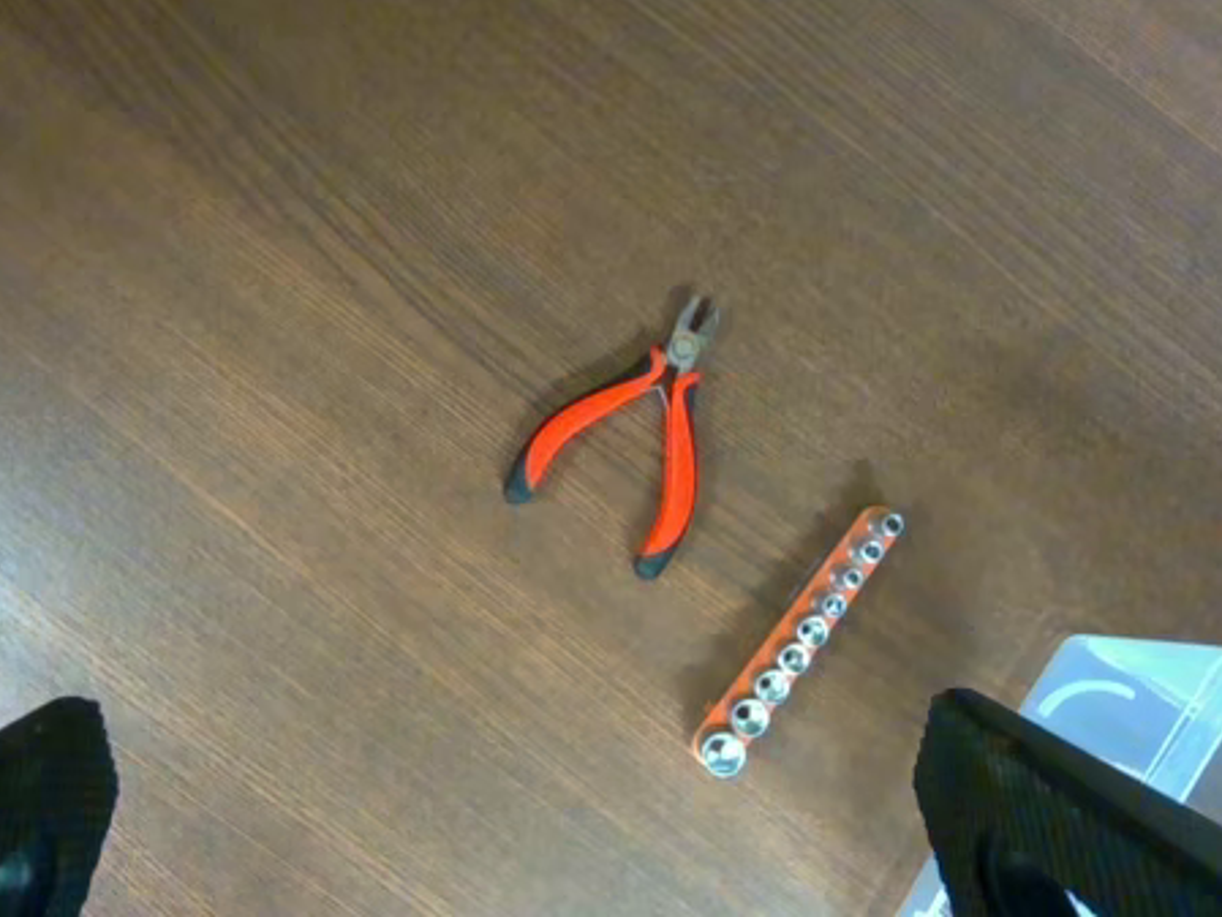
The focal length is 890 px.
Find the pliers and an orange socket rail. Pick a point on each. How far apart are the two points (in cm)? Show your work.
Pliers: pixel (668, 376), depth: about 34.9 cm
Orange socket rail: pixel (741, 717), depth: about 33.1 cm
Difference across the image: about 13.1 cm
Depth difference = 34.9 - 33.1 = 1.8 cm
Straight-line distance = sqrt(difference across the image^2 + depth difference^2) = sqrt(13.1^2 + 1.8^2) = 13.2 cm
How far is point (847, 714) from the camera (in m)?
0.345
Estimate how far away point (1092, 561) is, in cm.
35.5
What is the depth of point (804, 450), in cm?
35.5
